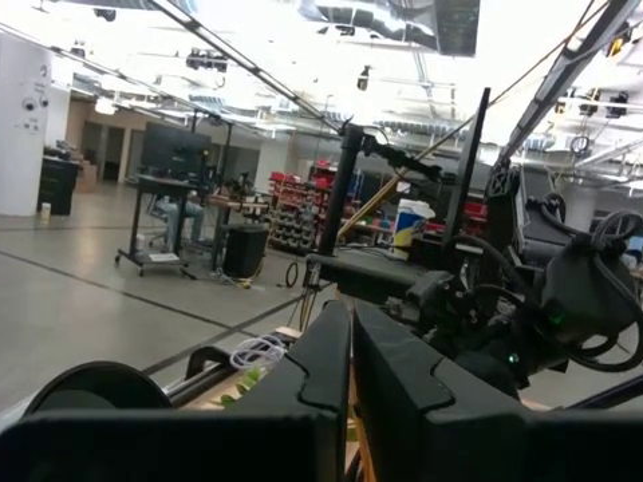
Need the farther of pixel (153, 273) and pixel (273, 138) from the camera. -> Pixel (273, 138).
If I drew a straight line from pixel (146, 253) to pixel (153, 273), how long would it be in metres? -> Approximately 0.23 m.
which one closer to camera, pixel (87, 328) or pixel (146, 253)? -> Pixel (87, 328).
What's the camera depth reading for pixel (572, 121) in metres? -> Approximately 4.55 m.
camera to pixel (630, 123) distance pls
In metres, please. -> Approximately 4.43 m.
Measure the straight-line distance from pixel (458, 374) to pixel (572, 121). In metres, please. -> Approximately 5.33 m.
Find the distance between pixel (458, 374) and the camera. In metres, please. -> Approximately 0.07 m.
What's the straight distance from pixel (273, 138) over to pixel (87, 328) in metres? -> Approximately 3.35 m.
